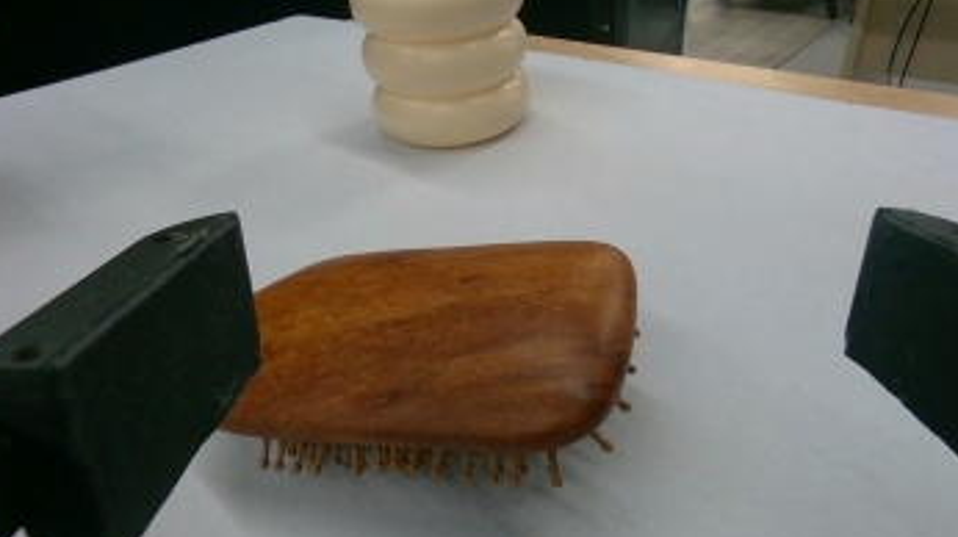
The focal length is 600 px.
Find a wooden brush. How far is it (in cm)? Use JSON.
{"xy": [447, 352], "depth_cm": 15.6}
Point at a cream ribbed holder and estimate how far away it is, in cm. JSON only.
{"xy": [433, 1], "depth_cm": 32.1}
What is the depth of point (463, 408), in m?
0.144
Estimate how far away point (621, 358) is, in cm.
15.1
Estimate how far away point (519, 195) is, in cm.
31.9
